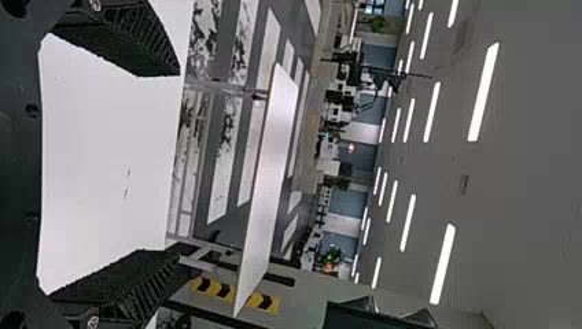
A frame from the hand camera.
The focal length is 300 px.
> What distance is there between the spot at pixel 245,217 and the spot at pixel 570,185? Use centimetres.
309 cm
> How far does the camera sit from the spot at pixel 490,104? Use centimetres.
362 cm
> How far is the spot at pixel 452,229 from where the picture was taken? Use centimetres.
395 cm
